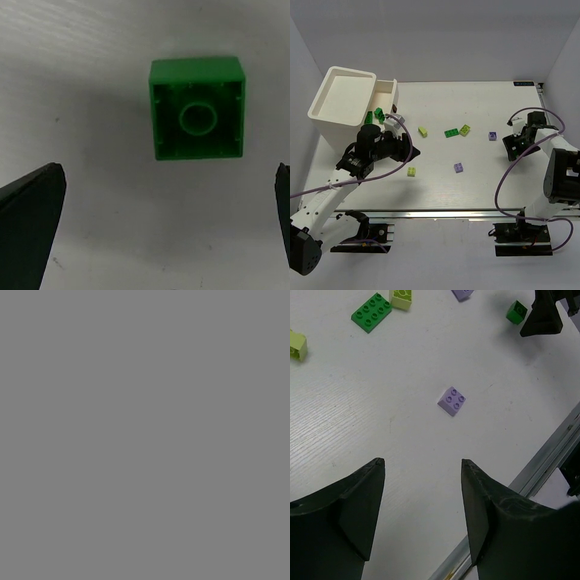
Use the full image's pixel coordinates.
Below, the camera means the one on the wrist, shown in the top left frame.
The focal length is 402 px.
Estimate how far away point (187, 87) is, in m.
0.134
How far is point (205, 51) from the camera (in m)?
0.149
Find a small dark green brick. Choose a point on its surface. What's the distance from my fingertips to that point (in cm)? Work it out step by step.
Where the fingertips would meet: pixel (169, 173), depth: about 14.9 cm
Small dark green brick: pixel (197, 108), depth: about 14.0 cm
Forward = object depth - fingertip depth = 14.0 - 14.9 = -0.9 cm
Right of the fingertips: about 1.0 cm
Down from the fingertips: about -2.3 cm
Straight-line distance = sqrt(forward^2 + right^2 + down^2) = sqrt((-0.9)^2 + 1.0^2 + (-2.3)^2) = 2.7 cm
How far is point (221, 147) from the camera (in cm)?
14.4
